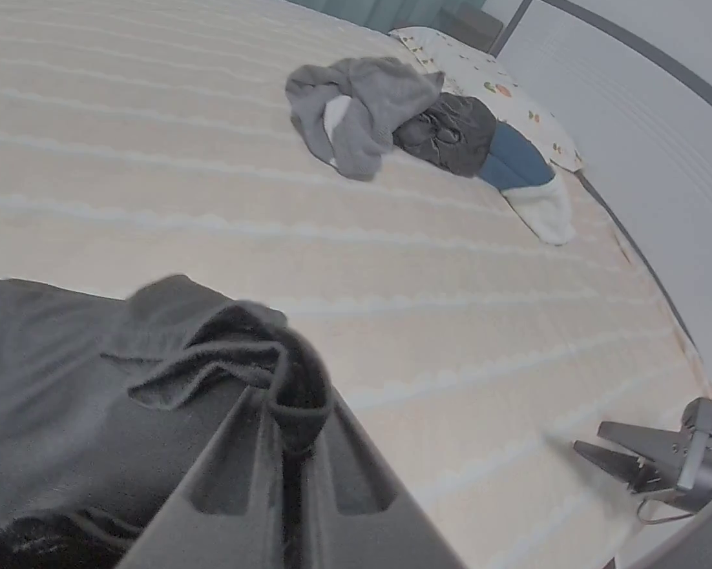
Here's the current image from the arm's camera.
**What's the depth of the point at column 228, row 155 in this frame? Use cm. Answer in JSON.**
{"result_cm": 31.5}

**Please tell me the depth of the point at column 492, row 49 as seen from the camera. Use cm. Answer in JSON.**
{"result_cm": 118.3}

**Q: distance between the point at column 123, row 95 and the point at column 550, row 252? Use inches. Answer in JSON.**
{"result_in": 26.0}

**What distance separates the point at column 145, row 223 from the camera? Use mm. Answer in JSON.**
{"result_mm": 231}

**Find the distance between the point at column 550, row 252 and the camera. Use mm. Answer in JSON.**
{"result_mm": 532}

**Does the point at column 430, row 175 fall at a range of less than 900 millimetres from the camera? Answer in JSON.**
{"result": true}

